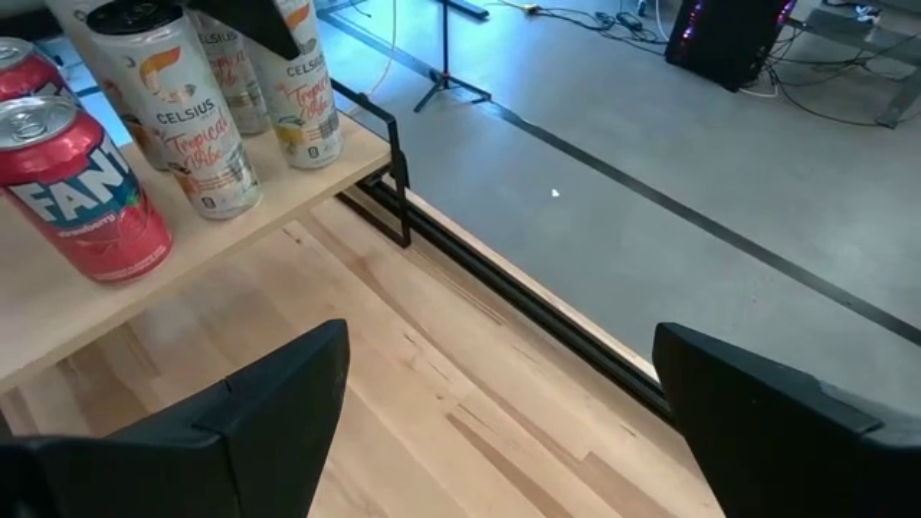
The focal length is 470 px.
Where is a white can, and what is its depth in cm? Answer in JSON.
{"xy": [295, 84], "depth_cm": 36.9}
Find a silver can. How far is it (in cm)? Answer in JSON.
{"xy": [222, 41], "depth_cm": 38.7}
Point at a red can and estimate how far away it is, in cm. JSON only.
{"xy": [68, 180], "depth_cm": 26.9}
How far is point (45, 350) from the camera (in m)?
0.31
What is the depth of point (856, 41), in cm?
258.1
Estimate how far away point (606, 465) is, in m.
0.41
